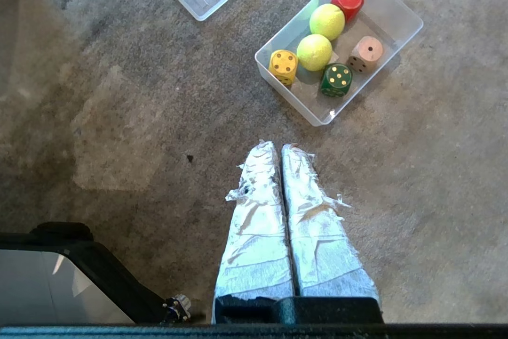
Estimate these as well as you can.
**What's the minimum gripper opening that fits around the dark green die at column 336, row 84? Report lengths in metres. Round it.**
The dark green die at column 336, row 84: about 0.05 meters.

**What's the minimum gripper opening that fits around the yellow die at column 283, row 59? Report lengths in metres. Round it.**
The yellow die at column 283, row 59: about 0.05 meters.

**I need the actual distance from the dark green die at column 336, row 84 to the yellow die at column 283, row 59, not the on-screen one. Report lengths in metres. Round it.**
Approximately 0.11 meters.

